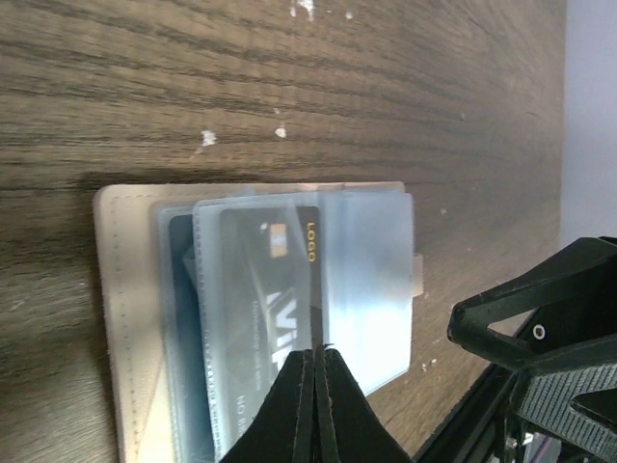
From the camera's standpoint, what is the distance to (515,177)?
40.3 centimetres

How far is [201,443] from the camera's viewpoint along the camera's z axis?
11.1 cm

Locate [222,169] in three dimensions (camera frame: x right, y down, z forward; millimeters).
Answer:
(-30, -22, 126)

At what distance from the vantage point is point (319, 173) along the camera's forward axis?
0.16 metres

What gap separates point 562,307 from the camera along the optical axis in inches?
6.39

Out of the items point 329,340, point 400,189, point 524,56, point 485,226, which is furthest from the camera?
point 524,56

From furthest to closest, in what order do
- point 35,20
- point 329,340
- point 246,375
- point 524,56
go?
1. point 524,56
2. point 329,340
3. point 246,375
4. point 35,20

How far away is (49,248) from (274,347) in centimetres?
7.1

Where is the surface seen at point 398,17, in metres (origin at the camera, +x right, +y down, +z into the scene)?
(0.048, -0.120, 0.208)

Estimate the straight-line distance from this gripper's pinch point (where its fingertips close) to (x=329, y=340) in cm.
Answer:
6.3

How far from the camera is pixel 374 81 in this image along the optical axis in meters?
0.19

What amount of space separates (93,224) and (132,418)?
0.173ft

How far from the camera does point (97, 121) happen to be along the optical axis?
96mm

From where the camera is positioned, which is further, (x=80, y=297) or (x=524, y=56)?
(x=524, y=56)

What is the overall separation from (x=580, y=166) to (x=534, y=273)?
0.62m

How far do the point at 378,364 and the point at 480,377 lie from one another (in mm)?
212

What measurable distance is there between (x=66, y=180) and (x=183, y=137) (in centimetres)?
3.5

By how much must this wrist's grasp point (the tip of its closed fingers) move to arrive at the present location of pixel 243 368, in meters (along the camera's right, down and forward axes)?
(-0.022, 0.006, 0.020)

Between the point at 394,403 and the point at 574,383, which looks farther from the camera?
the point at 394,403

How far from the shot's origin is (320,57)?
0.16 meters

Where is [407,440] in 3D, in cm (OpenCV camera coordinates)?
(6.0, 13.0, 23.8)

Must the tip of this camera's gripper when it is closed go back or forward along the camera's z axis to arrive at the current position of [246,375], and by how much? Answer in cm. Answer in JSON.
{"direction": "forward", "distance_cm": 2.1}

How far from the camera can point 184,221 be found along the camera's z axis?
0.10m

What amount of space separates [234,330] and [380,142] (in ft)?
0.42

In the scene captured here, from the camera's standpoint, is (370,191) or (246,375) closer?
(246,375)

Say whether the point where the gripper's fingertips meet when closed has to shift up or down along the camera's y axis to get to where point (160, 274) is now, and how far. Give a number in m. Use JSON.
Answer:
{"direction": "up", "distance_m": 0.024}

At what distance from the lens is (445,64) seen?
0.26 m
